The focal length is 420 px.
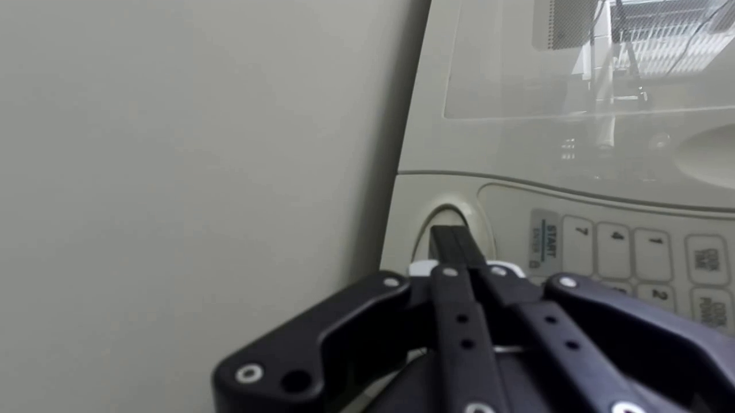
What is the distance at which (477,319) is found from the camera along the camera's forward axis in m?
0.10

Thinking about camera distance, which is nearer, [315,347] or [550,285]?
[315,347]

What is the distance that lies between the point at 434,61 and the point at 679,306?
159mm

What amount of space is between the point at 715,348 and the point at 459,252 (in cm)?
6.9

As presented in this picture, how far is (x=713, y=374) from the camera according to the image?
0.09m

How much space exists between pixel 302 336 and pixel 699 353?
0.289 ft

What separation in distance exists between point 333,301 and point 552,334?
0.173ft

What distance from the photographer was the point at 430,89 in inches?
8.77

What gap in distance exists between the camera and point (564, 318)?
0.10 meters

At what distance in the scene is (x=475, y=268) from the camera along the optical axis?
130mm

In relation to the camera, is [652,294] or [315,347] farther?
[652,294]

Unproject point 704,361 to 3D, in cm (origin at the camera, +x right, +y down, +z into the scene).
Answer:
(7.3, 3.3, 9.2)

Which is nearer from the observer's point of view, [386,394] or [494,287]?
[386,394]

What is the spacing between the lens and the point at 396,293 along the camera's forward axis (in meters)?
0.11

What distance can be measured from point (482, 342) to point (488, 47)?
18.4 centimetres

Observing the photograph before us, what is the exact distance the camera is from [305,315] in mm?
104

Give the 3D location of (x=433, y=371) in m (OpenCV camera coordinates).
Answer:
(0.013, 0.034, 0.087)

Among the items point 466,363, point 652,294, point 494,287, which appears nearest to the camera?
point 466,363

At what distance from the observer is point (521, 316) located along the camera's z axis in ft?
0.32

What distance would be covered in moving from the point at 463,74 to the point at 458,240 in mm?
109

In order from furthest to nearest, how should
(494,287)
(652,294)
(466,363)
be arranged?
(652,294)
(494,287)
(466,363)

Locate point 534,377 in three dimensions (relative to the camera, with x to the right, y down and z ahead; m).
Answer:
(0.034, 0.035, 0.087)

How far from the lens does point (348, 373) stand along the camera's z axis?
0.10m
